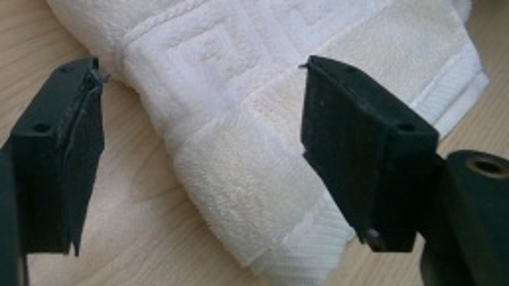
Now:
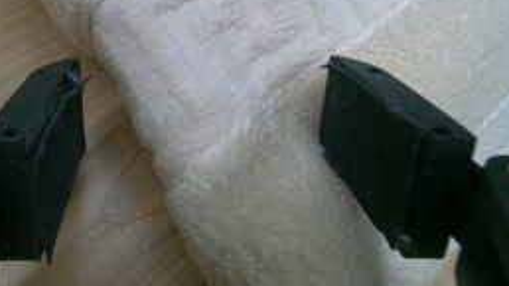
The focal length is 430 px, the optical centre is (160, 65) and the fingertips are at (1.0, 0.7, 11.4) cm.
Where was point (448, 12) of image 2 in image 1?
[357, 47]
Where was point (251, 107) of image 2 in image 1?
[227, 107]
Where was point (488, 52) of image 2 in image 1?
[386, 72]
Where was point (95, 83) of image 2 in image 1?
[119, 108]
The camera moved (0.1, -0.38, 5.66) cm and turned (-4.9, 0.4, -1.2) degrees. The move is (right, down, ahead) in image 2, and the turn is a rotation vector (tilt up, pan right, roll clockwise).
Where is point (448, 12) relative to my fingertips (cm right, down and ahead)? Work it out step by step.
Same point in image 1: (357, 47)
Lens distortion: small
With the camera's turn undone = (357, 47) rotated by (4.9, -0.4, 1.2) degrees = (355, 14)
Disparity in x = 355 − 448 = -93 px
Pixels from centre = 355 − 160 = 195 px
Depth = (focal length × move right − pixels from centre × move ahead) ÷ disparity = (430 × 0.1 − 195 × 5.66) ÷ (-93) = (43 − 1103.7) ÷ (-93) = -1060.7 ÷ (-93) = 11.4 cm
Right of the camera = (x − centre x) × depth ÷ focal length = (448 − 160) × 11.4 ÷ 430 = 7.6 cm
Down from the camera = (y − centre y) × depth ÷ focal length = (12 − 65) × 11.4 ÷ 430 = -1.4 cm
From the fingertips = (right, down, depth) − fingertips = (7.6, -1.4, 11.4) − (1.0, 0.7, 11.4) = (6.6, -2.1, 0.0) cm
Is that point where the fingertips would close? no
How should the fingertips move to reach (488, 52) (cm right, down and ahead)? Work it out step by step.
Same point in image 1: (386, 72)
Lens distortion: small
With the camera's turn undone = (386, 72) rotated by (4.9, -0.4, 1.2) degrees = (383, 40)
Disparity in x = 383 − 488 = -105 px
Pixels from centre = 383 − 160 = 223 px
Depth = (focal length × move right − pixels from centre × move ahead) ÷ disparity = (430 × 0.1 − 223 × 5.66) ÷ (-105) = (43 − 1262.18) ÷ (-105) = -1219.18 ÷ (-105) = 11.6 cm
Right of the camera ≈ 9.0 cm
Down from the camera ≈ -0.4 cm
From the fingertips = (right, down, depth) − fingertips = (9.0, -0.4, 11.6) − (1.0, 0.7, 11.4) = (8.0, -1.1, 0.2) cm
Is that point where the fingertips would close? no
